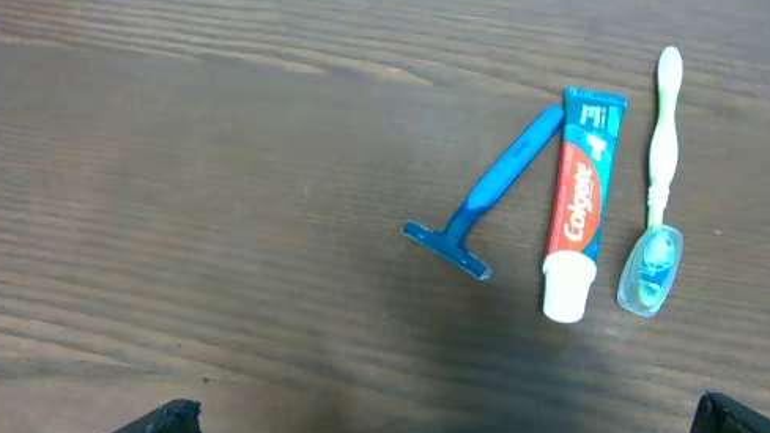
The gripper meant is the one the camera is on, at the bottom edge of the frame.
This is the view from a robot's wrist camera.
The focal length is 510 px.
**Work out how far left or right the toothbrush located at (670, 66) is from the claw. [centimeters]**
right: 13.7 centimeters

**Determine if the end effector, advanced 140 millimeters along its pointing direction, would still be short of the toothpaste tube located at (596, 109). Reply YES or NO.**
YES

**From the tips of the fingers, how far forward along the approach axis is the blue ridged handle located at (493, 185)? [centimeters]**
around 15.2 centimeters

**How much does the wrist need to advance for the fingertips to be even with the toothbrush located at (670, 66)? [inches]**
around 9.6 inches

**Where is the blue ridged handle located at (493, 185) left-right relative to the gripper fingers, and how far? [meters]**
right: 0.027 meters

